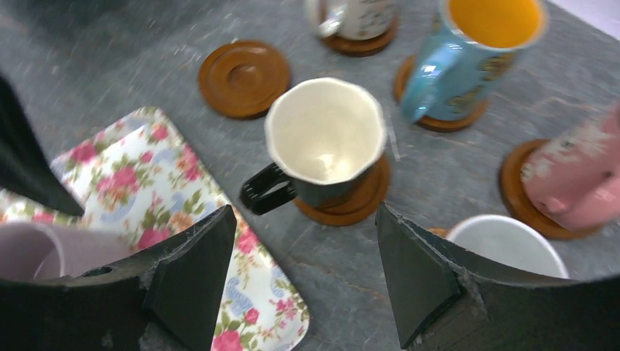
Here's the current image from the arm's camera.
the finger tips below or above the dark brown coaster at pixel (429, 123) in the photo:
below
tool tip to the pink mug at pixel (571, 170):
246mm
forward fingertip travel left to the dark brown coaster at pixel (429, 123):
184mm
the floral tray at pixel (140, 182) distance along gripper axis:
125mm
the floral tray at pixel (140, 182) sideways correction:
177mm to the left
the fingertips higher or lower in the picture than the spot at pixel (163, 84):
lower
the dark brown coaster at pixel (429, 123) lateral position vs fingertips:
135mm to the right
